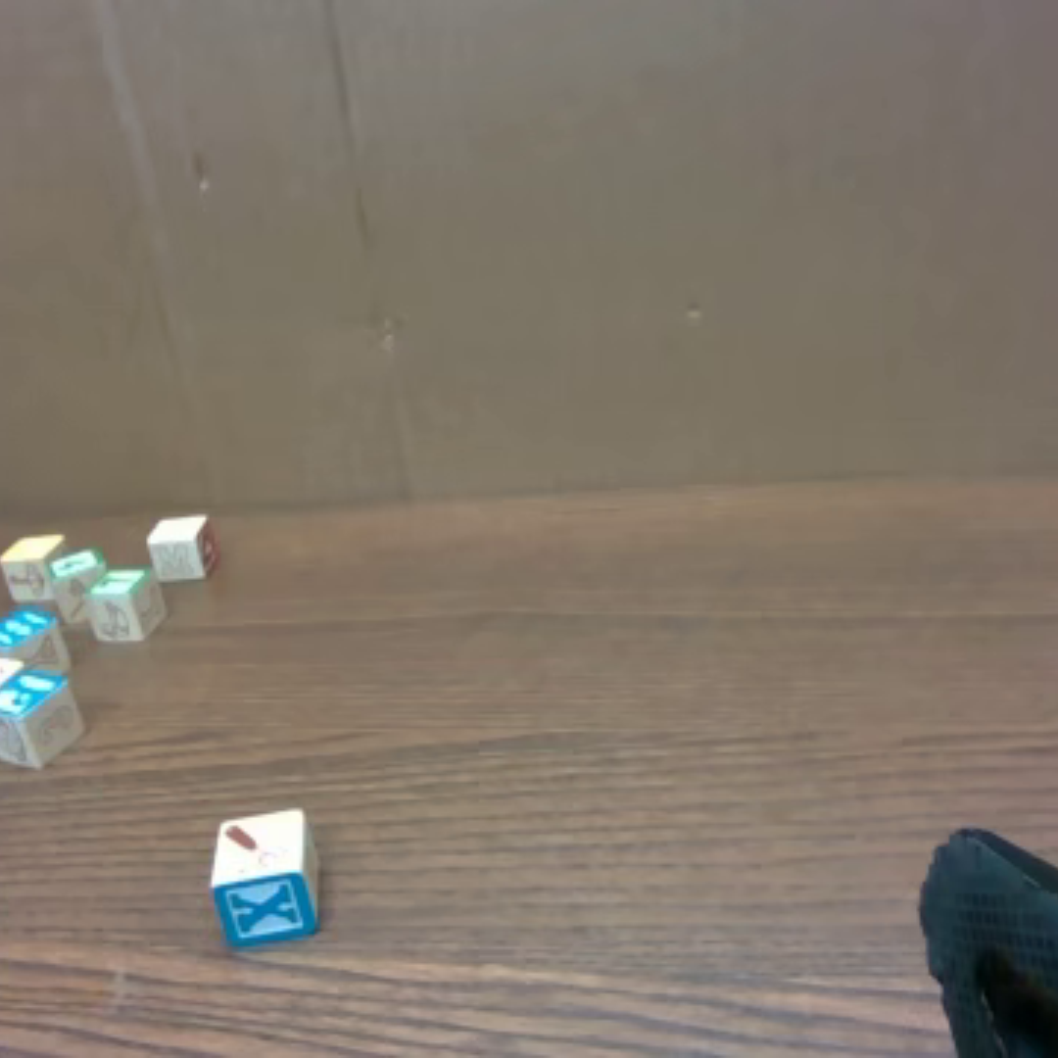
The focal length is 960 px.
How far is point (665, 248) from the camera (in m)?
0.56
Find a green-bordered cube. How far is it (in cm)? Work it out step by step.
Location: (121, 601)
Edge pixels: (89, 603), (163, 603)
Apparent size = 163 - 89 = 74 px
Real size ≈ 3.9 cm
Depth = focal length * real size / apparent size = 960 * 3.9 / 74 = 50.6 cm
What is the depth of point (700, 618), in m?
0.47
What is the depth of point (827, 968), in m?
0.29
